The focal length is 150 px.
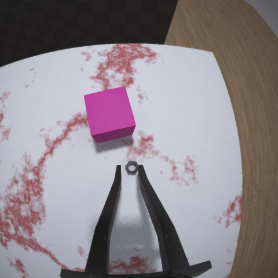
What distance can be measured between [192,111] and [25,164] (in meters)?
0.274

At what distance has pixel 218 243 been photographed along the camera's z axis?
191 millimetres

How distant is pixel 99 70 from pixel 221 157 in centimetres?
24.4

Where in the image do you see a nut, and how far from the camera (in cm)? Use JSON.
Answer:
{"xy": [136, 166], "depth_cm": 19.0}

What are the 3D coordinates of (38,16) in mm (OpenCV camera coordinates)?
(-337, -437, 310)

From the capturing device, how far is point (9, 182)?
6.53 inches

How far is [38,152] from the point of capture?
0.183 metres

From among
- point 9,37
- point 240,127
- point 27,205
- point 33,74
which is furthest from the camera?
point 240,127

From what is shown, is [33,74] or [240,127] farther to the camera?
[240,127]

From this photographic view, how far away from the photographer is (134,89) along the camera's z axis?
0.220 m

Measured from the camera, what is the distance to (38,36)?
396 millimetres

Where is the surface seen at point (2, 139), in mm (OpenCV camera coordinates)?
(-230, 0, 176)

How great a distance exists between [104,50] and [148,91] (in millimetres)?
112

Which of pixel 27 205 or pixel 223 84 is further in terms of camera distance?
pixel 223 84

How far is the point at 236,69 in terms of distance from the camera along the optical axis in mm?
1507

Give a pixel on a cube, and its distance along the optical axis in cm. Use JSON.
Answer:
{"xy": [109, 114], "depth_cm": 15.7}

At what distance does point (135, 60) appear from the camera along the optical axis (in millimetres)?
232

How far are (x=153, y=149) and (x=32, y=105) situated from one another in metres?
0.206

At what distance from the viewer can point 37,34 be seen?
38.9cm
